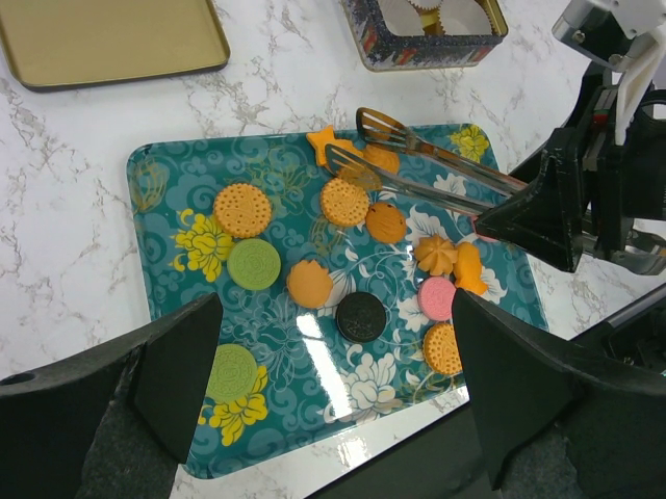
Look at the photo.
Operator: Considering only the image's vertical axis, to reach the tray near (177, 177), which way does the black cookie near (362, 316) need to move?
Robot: up
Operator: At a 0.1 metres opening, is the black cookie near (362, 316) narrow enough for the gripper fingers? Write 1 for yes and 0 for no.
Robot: 1
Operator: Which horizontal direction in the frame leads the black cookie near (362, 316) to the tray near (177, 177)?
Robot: left
